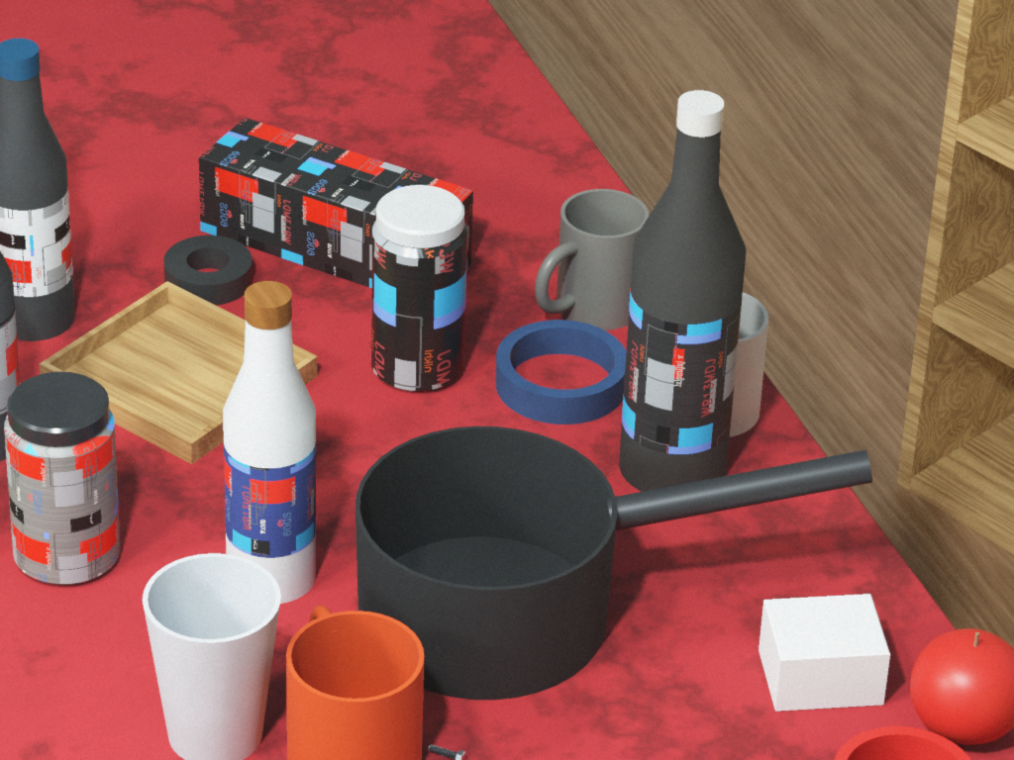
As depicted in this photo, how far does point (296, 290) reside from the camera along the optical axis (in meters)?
2.535

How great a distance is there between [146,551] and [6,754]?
0.215m

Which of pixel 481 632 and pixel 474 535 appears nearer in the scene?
pixel 481 632

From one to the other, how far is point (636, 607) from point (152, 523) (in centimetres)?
33.7

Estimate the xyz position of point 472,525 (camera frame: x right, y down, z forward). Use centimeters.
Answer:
(-2.3, 9.9, 229.4)

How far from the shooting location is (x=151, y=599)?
6.819ft

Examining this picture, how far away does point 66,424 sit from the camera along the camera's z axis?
217.6 cm

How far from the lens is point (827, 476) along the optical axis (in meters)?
2.185

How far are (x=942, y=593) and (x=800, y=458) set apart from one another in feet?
3.208

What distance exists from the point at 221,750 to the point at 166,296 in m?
0.502

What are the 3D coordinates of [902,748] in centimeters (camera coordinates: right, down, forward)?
(25.0, 23.3, 213.0)

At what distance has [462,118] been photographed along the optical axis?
8.983 feet

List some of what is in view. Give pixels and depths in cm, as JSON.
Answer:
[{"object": "mug", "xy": [593, 258], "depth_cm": 246.9}, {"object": "jar", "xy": [419, 288], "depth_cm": 237.5}]

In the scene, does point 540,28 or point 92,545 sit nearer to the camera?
point 92,545

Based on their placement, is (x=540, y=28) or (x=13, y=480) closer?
(x=13, y=480)

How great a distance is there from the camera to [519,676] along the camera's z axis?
216.4 cm

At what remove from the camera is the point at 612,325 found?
2505 mm

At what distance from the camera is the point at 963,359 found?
3.411m
